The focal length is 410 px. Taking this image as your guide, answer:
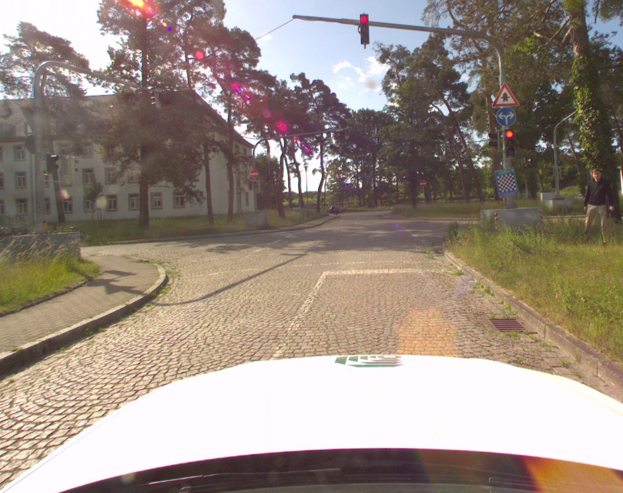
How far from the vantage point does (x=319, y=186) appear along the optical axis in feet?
194

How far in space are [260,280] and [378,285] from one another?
278cm

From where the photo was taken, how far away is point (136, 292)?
8.74 metres

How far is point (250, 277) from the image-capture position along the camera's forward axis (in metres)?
9.68

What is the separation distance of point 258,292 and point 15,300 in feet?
13.2

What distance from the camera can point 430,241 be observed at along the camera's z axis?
14760 mm

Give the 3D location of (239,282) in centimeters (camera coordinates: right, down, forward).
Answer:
(-146, 72, 905)

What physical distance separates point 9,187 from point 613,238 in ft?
222

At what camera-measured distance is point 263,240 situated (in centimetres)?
1983

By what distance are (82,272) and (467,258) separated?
9.50m

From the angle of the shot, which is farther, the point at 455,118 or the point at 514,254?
the point at 455,118

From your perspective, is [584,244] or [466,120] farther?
[466,120]

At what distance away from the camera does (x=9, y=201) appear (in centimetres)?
5829

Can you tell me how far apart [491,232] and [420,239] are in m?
5.78

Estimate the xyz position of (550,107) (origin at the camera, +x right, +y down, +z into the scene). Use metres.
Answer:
(23.60, -13.47, 36.69)

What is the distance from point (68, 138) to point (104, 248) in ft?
105

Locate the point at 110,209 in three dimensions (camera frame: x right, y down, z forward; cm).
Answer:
(-2572, -500, 5677)

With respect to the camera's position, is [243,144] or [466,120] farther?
[243,144]

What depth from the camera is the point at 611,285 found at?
15.5 ft

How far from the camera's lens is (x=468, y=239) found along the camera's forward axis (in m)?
9.66

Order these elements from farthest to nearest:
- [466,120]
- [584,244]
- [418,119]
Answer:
[418,119]
[466,120]
[584,244]

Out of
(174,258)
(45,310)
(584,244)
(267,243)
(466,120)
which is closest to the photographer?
(45,310)

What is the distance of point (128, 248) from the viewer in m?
20.3
